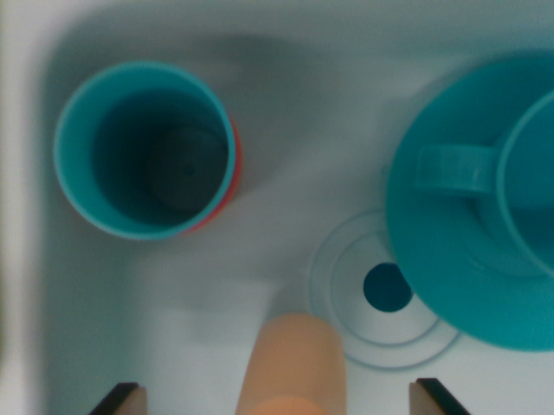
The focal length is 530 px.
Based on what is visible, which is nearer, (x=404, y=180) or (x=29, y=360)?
(x=29, y=360)

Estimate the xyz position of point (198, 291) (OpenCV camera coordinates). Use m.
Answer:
(-0.030, 0.028, 0.190)

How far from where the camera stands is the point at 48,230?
133mm

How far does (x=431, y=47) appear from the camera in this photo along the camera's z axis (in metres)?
0.173

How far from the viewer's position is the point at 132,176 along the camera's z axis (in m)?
0.163

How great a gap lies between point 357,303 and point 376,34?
0.306ft

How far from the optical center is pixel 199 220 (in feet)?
0.398

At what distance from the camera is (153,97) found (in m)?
0.143

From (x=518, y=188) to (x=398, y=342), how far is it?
0.226 ft

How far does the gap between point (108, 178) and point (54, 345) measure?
4.5 centimetres

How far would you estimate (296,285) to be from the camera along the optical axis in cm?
19.2

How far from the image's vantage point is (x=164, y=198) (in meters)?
0.177

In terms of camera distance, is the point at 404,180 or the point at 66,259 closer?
the point at 66,259

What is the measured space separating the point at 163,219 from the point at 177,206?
0.021 metres

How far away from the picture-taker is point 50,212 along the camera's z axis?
134mm

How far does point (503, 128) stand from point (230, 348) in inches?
4.79

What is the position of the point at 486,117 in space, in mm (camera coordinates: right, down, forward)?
(70, -33, 180)

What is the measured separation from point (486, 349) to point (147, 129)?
14.0cm

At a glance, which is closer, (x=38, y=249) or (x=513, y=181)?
(x=38, y=249)

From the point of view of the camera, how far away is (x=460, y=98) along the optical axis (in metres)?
0.181

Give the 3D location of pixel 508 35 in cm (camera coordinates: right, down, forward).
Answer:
(6.9, -5.4, 16.3)
